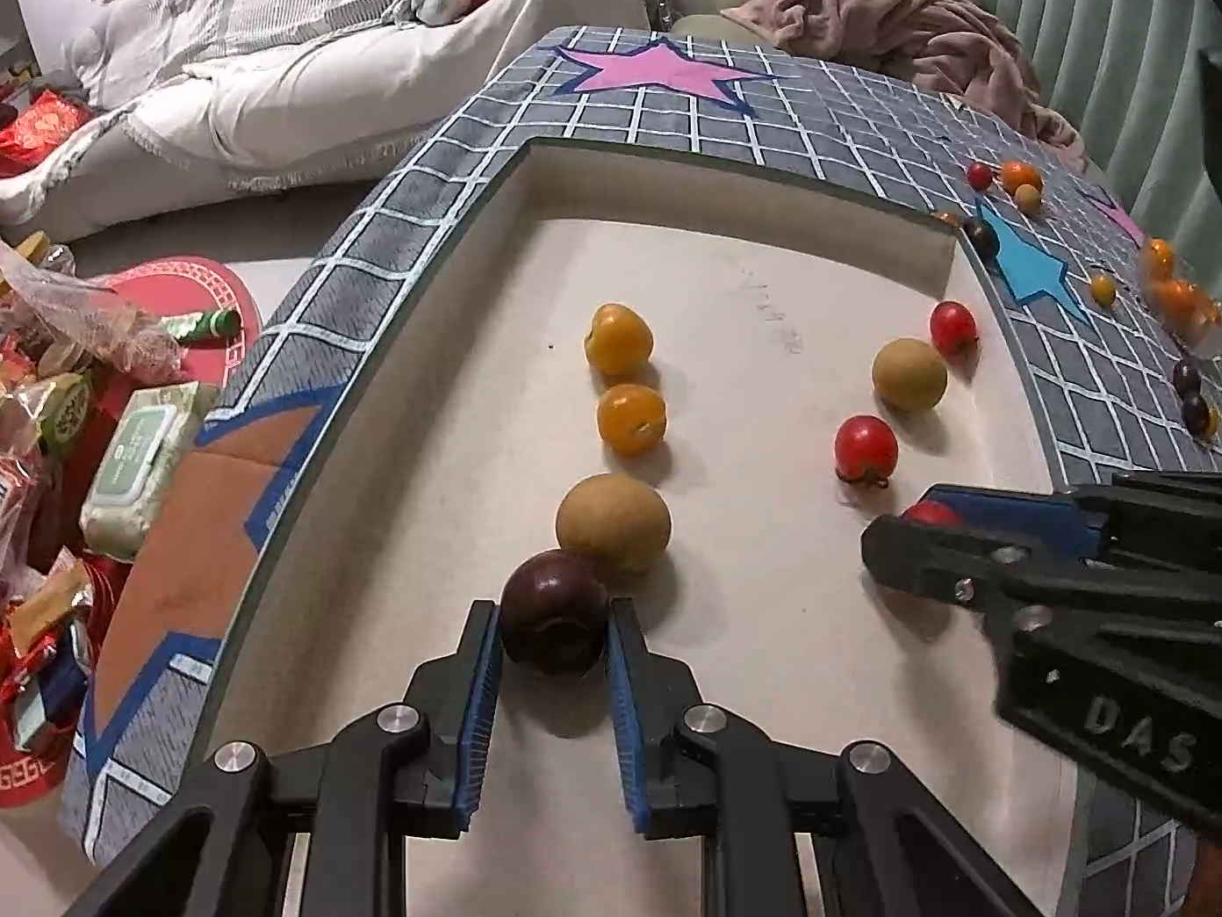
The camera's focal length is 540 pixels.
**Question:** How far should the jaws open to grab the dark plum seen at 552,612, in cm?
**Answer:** Edge to edge, the dark plum seen at 552,612 spans 2.3 centimeters.

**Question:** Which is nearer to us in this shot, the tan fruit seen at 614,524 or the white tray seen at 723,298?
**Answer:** In the comparison between the tan fruit seen at 614,524 and the white tray seen at 723,298, the closer to the camera is the tan fruit.

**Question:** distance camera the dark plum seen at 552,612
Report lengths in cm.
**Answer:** The z-distance from the camera to the dark plum seen at 552,612 is 11.0 centimeters.

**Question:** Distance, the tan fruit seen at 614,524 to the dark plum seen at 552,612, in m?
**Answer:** The estimated distance from the dark plum seen at 552,612 to the tan fruit seen at 614,524 is 0.025 meters.

